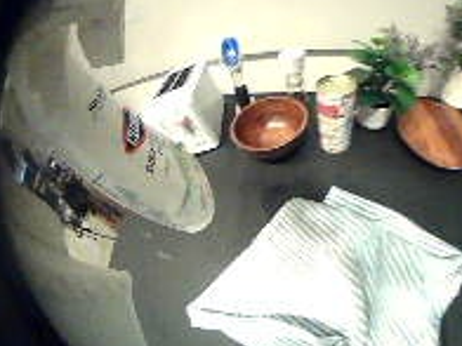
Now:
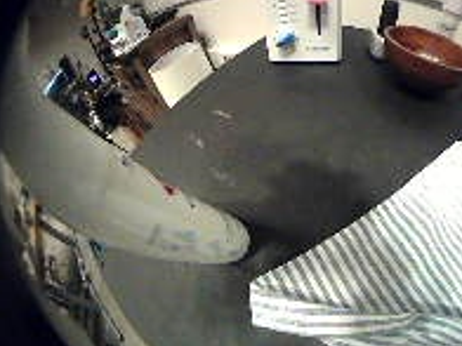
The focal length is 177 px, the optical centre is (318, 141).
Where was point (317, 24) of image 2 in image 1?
[190, 131]
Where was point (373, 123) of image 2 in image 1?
[237, 199]
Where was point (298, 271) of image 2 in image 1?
[206, 298]
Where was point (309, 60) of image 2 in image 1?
[198, 152]
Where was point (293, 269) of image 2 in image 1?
[204, 297]
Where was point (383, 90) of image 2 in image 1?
[247, 166]
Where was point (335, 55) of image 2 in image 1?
[213, 143]
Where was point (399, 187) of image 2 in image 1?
[252, 242]
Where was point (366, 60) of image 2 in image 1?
hidden
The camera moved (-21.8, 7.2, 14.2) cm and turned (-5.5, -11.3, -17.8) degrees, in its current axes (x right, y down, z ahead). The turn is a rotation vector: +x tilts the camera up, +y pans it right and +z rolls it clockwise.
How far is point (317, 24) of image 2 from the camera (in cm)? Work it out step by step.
Match in image 1: (190, 131)
Lens distortion: too large to triangulate
Depth ≈ 30.3 cm
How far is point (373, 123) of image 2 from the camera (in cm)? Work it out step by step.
Match in image 1: (237, 199)
Lens distortion: too large to triangulate
Depth ≈ 26.9 cm
